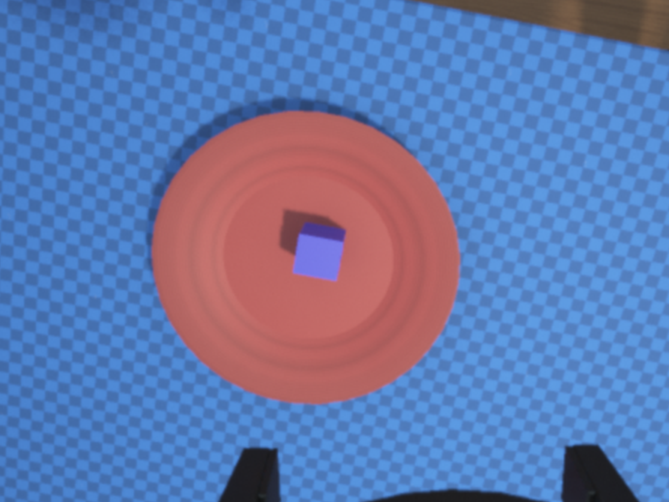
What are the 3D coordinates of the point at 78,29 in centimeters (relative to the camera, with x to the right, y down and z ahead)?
(-16.6, -14.5, 41.6)

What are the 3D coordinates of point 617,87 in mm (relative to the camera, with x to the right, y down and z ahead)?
(186, -107, 397)

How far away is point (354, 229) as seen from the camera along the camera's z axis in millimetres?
437

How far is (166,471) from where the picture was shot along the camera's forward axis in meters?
0.514

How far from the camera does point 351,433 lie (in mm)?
491

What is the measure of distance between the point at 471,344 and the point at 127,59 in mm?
311

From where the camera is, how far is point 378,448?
0.493 metres

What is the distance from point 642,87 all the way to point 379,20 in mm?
178

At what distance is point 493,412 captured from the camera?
0.476m

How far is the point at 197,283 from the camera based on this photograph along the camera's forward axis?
452mm

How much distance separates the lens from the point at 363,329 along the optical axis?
458 millimetres

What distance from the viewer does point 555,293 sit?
1.454ft
